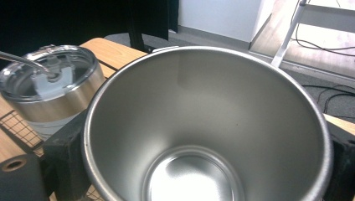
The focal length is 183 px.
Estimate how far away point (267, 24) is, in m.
2.071
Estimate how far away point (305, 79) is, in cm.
142.7
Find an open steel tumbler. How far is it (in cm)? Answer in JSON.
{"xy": [201, 125], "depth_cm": 11.5}
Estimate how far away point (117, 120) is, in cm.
8.5
